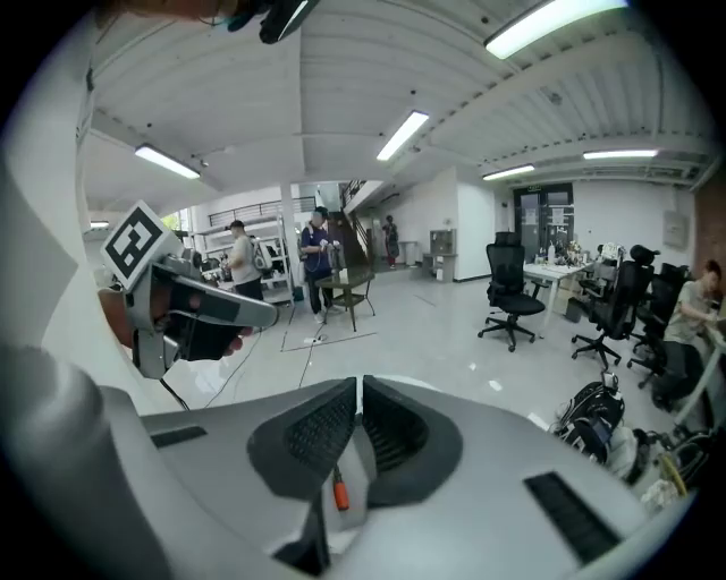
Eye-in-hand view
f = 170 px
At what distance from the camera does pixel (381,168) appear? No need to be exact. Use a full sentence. The z-distance from the camera to pixel (381,168) is 3.0 m.
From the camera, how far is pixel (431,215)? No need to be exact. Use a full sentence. Pixel (431,215) is at a depth of 3.8 m.
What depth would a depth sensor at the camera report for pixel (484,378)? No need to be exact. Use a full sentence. In this image, the depth of pixel (484,378) is roughly 1.1 m.
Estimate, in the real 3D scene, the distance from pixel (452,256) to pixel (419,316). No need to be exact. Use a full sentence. The actual distance between pixel (452,256) and pixel (419,316) is close to 2.0 m.
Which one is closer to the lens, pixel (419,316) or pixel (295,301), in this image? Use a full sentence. Of pixel (419,316) and pixel (295,301), the one in front from the camera's view is pixel (419,316).
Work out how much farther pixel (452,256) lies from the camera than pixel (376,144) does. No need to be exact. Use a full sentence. Pixel (452,256) is farther from the camera than pixel (376,144) by 1.3 m.
